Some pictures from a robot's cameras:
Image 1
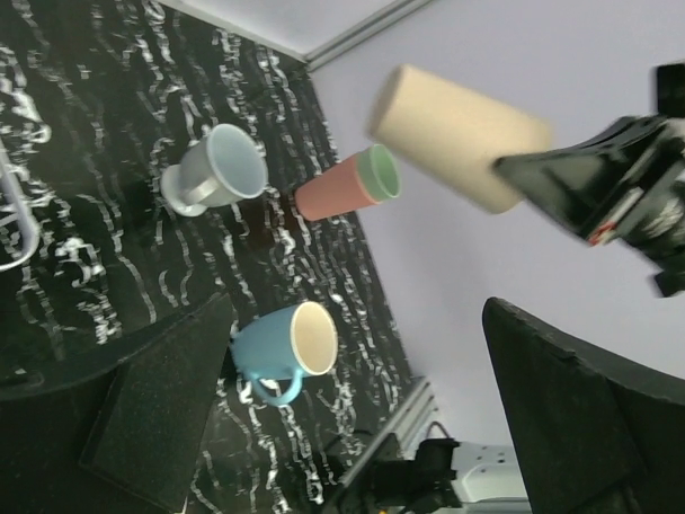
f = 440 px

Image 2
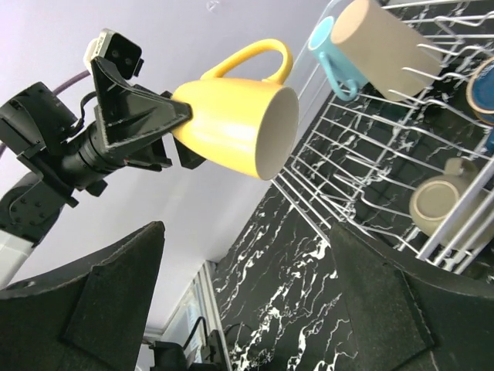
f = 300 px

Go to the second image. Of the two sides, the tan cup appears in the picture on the right.
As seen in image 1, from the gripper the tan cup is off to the right.
